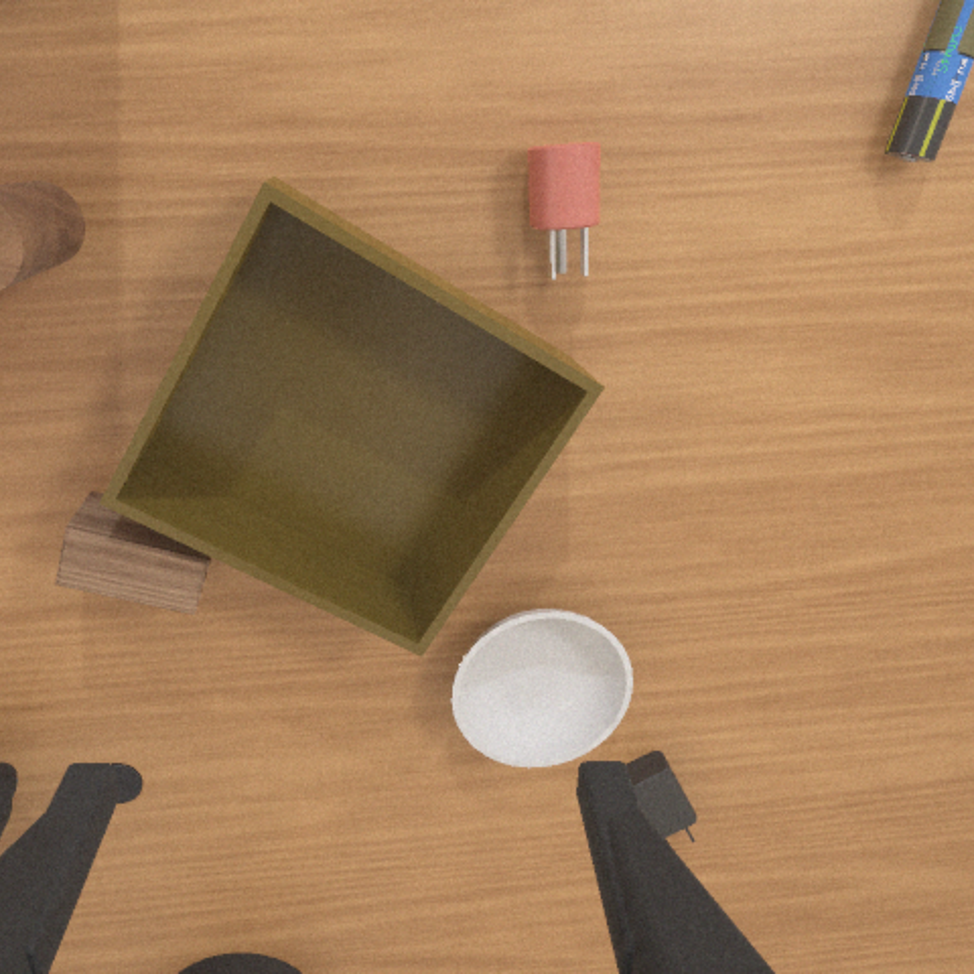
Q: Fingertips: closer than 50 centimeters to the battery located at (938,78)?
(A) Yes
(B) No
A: A
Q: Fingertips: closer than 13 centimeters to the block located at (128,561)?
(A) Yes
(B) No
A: B
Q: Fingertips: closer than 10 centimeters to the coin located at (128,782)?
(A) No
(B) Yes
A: A
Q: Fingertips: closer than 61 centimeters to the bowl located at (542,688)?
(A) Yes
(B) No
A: A
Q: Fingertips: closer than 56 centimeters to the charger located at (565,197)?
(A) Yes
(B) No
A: A
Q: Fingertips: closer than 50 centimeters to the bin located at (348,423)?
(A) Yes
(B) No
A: A
